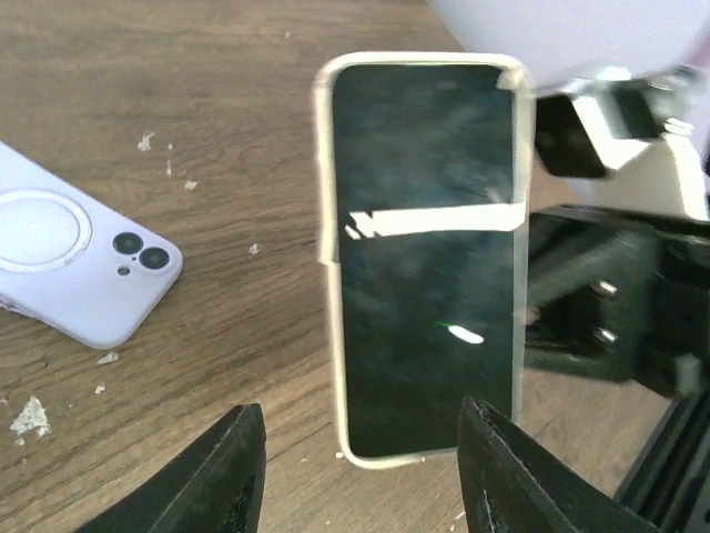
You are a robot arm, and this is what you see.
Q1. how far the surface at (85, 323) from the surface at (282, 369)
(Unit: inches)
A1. 4.5 in.

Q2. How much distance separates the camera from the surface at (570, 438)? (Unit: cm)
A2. 36.9 cm.

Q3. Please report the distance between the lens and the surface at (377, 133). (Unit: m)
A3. 0.147 m.

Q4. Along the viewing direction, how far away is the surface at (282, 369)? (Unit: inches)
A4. 11.1 in.

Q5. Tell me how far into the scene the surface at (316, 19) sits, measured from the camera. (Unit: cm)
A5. 49.8 cm.

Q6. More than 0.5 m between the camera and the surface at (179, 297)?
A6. No.

